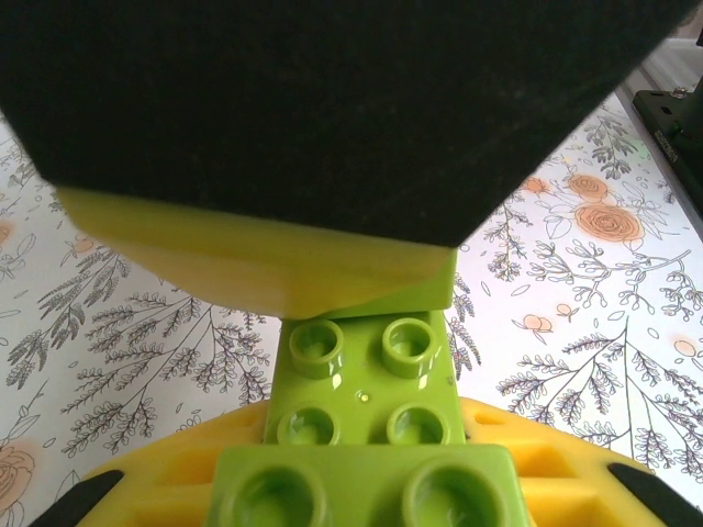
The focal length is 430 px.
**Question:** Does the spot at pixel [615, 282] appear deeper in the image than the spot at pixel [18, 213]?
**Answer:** no

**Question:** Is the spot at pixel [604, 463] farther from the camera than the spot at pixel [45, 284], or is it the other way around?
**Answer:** The spot at pixel [45, 284], I'd say.

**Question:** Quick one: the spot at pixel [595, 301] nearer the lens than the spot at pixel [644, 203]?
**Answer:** yes

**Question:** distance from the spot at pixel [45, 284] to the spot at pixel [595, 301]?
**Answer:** Straight line: 30.0 centimetres.

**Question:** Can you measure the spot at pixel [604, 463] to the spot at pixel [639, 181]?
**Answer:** 30.7 centimetres or so.

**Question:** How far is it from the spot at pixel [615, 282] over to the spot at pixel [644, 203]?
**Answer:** ~8.9 centimetres

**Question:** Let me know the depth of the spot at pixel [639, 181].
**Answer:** Its depth is about 30.4 centimetres.

